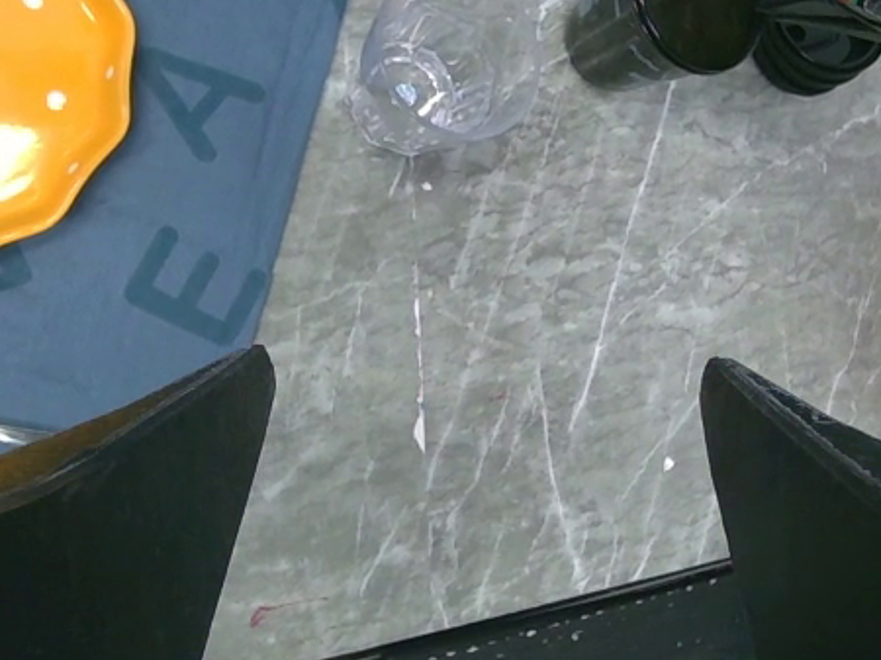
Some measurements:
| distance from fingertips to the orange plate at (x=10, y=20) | 32.4 cm |
